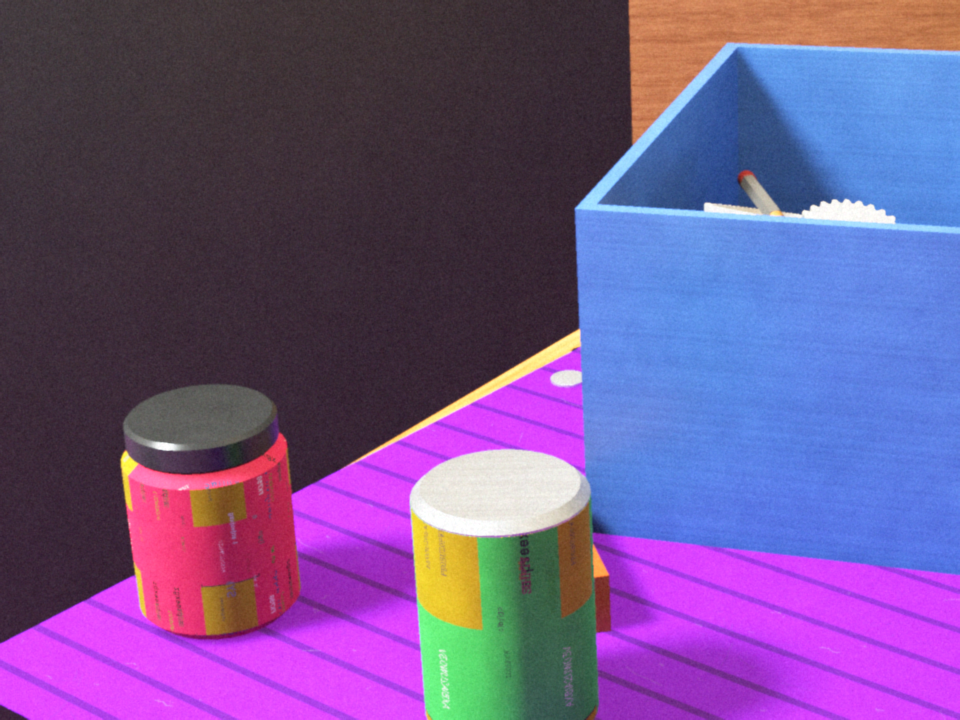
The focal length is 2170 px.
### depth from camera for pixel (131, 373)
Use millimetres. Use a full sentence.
Looking through the camera, pixel (131, 373) is about 1385 mm away.

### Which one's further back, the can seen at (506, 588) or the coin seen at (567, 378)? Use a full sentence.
Between the can seen at (506, 588) and the coin seen at (567, 378), the object deeper in the scene is the coin.

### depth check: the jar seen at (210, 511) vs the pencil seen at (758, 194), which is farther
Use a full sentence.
In terms of distance to the camera, between the jar seen at (210, 511) and the pencil seen at (758, 194) the larger belongs to the pencil.

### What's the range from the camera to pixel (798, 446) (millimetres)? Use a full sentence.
The range from the camera to pixel (798, 446) is 1023 mm.

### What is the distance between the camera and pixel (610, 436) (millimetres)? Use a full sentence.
Measured from the camera, pixel (610, 436) is 1055 mm away.

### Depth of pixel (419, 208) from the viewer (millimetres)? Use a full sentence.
The camera depth at pixel (419, 208) is 1596 mm.

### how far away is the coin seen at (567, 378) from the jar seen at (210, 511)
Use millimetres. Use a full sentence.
Between the jar seen at (210, 511) and the coin seen at (567, 378), the distance is 335 mm.

